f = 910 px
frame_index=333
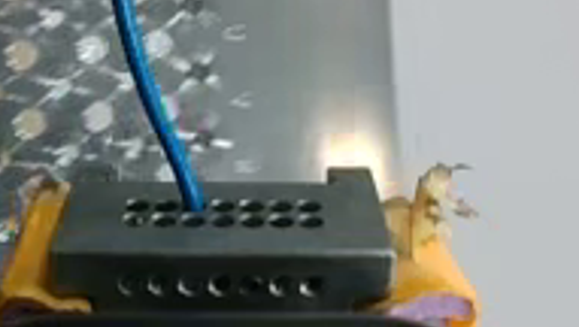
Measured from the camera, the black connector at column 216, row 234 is 0.11 m away.
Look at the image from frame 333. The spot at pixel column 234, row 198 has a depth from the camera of 0.12 m.
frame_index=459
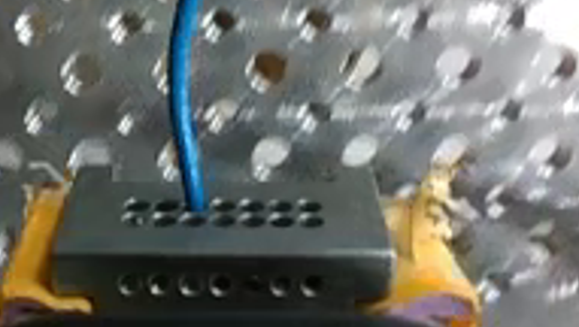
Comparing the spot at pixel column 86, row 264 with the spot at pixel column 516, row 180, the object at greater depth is the spot at pixel column 516, row 180.
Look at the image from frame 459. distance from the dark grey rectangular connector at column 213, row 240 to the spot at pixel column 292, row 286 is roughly 0.01 m
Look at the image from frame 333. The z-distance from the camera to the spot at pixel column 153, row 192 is 0.12 m.
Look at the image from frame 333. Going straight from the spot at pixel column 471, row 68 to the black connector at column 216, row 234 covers 0.20 m.
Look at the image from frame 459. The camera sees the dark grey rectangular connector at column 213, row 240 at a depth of 0.11 m.
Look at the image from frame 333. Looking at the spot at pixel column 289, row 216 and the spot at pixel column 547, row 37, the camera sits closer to the spot at pixel column 289, row 216.
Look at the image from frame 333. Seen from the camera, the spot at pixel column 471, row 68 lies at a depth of 0.30 m.
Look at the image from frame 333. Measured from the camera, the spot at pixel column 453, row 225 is 0.30 m away.
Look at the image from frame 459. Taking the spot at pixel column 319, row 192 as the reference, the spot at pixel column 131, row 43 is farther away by 0.07 m.
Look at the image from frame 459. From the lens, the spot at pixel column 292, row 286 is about 0.12 m away.
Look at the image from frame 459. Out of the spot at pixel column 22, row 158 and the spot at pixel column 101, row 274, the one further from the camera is the spot at pixel column 22, row 158.
